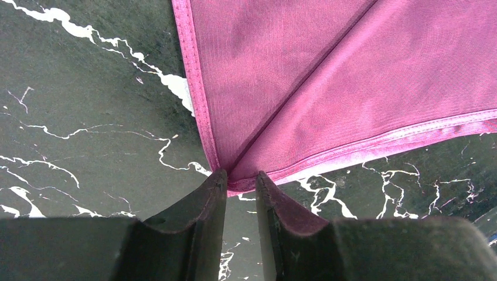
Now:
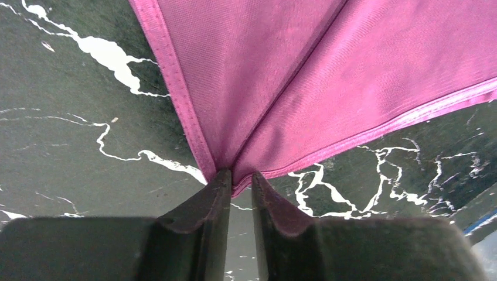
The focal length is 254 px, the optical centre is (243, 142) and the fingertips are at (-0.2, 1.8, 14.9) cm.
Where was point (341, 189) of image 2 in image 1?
[350, 206]
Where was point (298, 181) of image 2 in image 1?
[314, 195]
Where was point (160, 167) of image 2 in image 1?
[203, 177]
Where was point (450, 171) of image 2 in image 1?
[448, 195]
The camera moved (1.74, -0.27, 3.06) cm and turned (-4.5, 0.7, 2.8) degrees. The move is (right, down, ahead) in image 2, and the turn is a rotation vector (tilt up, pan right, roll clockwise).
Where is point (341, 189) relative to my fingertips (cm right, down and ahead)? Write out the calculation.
Same point in image 1: (350, 206)
Lens distortion: small
With the camera's turn undone = (350, 206) rotated by (4.5, -0.7, -2.8) degrees = (347, 180)
Disparity in y = 180 − 189 = -9 px, too small to triangulate
Estimated depth ≈ 19.4 cm
Right of the camera = (x − centre x) × depth ÷ focal length = (341 − 243) × 19.4 ÷ 254 = 7.5 cm
Down from the camera = (y − centre y) × depth ÷ focal length = (189 − 142) × 19.4 ÷ 254 = 3.6 cm
From the fingertips = (right, down, depth) − fingertips = (7.5, 3.6, 19.4) − (-0.2, 1.8, 14.9) = (7.7, 1.8, 4.5) cm
Between the fingers? no
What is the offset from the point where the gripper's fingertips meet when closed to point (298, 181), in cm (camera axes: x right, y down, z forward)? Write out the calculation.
Same point in image 1: (314, 195)
Lens distortion: small
With the camera's turn undone = (314, 195) rotated by (4.5, -0.7, -2.8) degrees = (312, 171)
Disparity in x = 312 − 298 = 14 px
Pixels from centre = 312 − 243 = 69 px
Depth = (focal length × move right − pixels from centre × move ahead) ÷ disparity = (254 × 1.74 − 69 × 3.06) ÷ 14 = (441.96 − 211.14) ÷ 14 = 230.82 ÷ 14 = 16.5 cm
Right of the camera = (x − centre x) × depth ÷ focal length = (298 − 243) × 16.5 ÷ 254 = 3.6 cm
Down from the camera = (y − centre y) × depth ÷ focal length = (181 − 142) × 16.5 ÷ 254 = 2.5 cm
From the fingertips = (right, down, depth) − fingertips = (3.6, 2.5, 16.5) − (-0.2, 1.8, 14.9) = (3.8, 0.7, 1.6) cm
Between the fingers? maybe
